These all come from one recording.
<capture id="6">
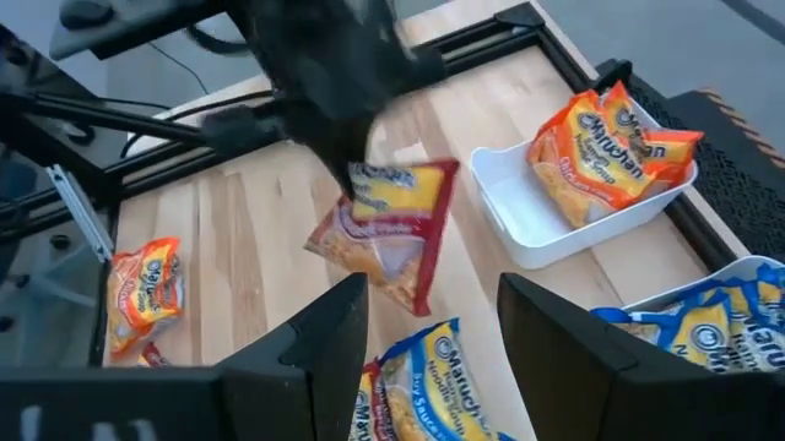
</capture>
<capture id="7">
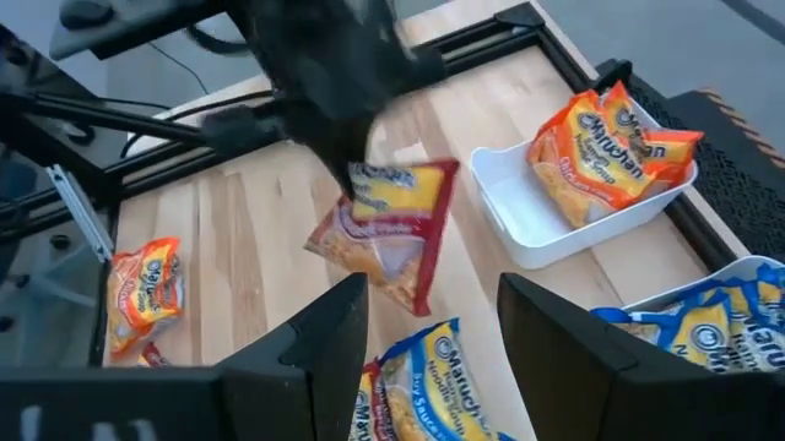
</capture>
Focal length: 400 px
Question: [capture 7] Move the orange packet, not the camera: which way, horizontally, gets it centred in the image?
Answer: left

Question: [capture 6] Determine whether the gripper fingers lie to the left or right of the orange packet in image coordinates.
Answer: left

